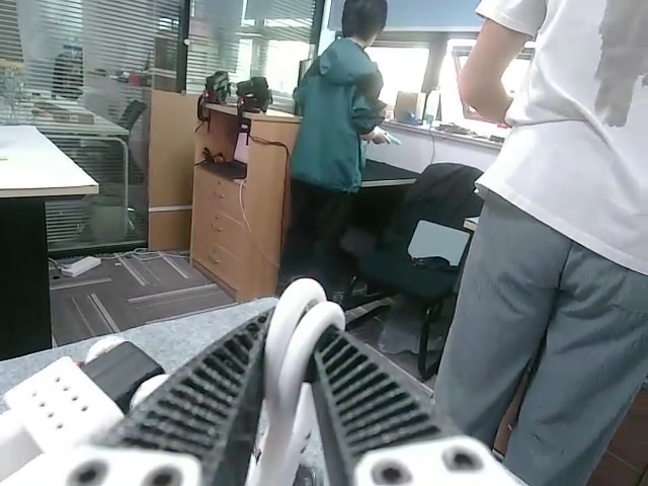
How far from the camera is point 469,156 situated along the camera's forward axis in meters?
2.186

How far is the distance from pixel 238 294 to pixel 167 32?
1.427m

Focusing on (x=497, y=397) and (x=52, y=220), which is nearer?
(x=497, y=397)

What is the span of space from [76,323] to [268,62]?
187.6cm

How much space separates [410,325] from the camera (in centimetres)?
188.9

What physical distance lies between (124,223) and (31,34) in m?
1.003

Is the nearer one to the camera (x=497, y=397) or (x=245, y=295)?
(x=497, y=397)

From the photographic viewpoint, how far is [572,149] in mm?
670

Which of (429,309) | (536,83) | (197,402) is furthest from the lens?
(429,309)

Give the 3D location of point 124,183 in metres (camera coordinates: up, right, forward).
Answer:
(0.303, -1.060, 2.519)

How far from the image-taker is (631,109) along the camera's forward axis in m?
0.621

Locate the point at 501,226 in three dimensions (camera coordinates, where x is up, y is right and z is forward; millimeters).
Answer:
(21, 306, 762)

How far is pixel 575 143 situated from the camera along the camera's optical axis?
2.190 feet

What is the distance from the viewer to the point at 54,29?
82.62 inches

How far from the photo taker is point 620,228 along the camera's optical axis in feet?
2.133

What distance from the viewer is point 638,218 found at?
0.638 metres

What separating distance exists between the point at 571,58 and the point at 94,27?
2237 mm

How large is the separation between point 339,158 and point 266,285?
0.744m

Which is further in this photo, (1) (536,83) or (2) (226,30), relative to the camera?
(2) (226,30)

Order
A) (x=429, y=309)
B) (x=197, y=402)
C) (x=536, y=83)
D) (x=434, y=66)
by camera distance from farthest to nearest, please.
(x=434, y=66), (x=429, y=309), (x=536, y=83), (x=197, y=402)

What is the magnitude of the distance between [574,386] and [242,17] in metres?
2.587

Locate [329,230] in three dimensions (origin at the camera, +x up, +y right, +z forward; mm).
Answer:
(36, 50, 1883)

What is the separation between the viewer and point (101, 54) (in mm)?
2254
